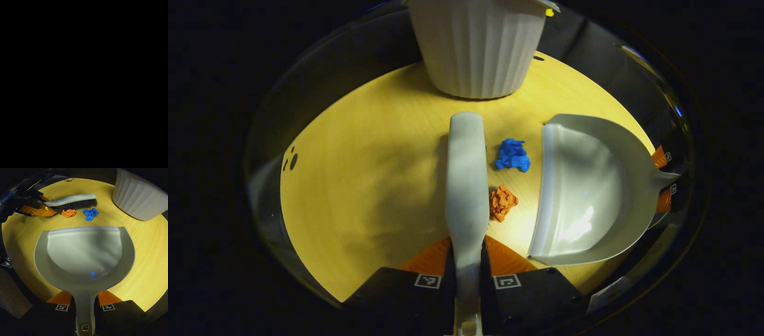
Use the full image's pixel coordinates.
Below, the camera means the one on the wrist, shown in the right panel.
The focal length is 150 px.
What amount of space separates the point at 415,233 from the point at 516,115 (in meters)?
0.219

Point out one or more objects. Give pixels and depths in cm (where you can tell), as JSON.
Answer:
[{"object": "round yellow wooden desk", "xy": [364, 177], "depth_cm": 16.9}, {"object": "crumpled orange paper wad", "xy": [502, 203], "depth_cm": 14.3}, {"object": "crumpled blue paper wad", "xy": [512, 155], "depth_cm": 16.0}, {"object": "pale grey plastic dustpan", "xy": [587, 191], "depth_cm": 15.0}, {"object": "ribbed white garbage bin", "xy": [478, 46]}, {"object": "pale grey plastic hand broom", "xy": [466, 177], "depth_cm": 12.1}]

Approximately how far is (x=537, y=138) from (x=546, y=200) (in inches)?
3.70

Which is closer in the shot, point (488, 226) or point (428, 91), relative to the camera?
point (488, 226)

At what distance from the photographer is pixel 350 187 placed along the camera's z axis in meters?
0.164

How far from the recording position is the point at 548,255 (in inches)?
5.06

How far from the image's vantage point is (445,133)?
18.9 centimetres

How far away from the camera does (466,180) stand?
120 millimetres

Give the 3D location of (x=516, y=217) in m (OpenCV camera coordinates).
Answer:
(0.056, 0.057, 0.150)

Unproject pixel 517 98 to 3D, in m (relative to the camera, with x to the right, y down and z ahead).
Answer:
(0.086, -0.137, 0.210)

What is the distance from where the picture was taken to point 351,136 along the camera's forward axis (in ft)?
0.644

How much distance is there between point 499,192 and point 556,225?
87 mm

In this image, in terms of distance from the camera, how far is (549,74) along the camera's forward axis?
0.244 m

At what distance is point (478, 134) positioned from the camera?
13.9cm

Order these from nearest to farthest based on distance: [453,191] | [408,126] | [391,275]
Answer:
[391,275]
[453,191]
[408,126]

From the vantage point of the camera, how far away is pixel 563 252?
5.01 inches

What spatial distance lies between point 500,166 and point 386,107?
0.222 meters

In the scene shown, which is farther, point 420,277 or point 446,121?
point 446,121
